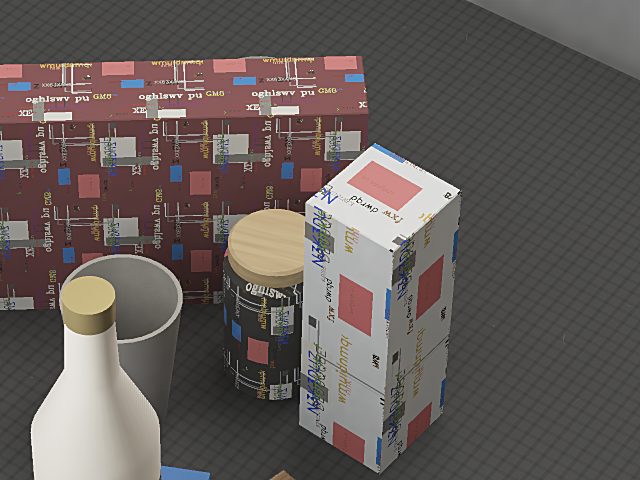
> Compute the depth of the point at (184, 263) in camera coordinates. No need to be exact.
about 1.9 m
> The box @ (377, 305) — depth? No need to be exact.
about 1.7 m
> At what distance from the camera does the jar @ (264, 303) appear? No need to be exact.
about 1.8 m
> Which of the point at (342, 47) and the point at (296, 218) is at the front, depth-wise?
the point at (296, 218)
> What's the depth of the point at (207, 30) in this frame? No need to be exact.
about 2.1 m
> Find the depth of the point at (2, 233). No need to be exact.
about 1.9 m
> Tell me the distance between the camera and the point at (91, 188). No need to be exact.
about 1.8 m
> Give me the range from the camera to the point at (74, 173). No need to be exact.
about 1.8 m
